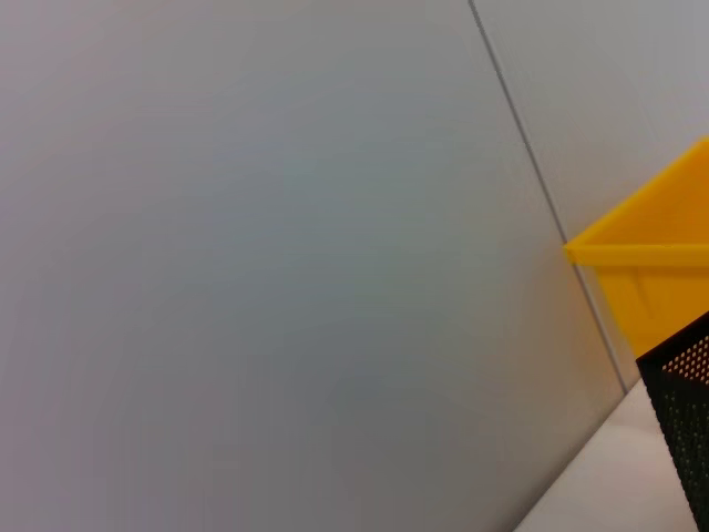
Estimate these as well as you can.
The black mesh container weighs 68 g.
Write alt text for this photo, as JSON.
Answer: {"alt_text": "A yellow plastic bin and a black mesh container at the right edge, in front of a plain pale grey wall."}
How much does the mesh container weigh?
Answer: The black mesh container weighs 68 g.
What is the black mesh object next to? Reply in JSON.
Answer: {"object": "black mesh container", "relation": "next to", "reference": "yellow plastic bin"}
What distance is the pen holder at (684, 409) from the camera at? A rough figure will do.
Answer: ~245 millimetres
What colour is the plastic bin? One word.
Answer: Yellow
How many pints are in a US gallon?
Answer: There are 8 US pints in a US gallon.
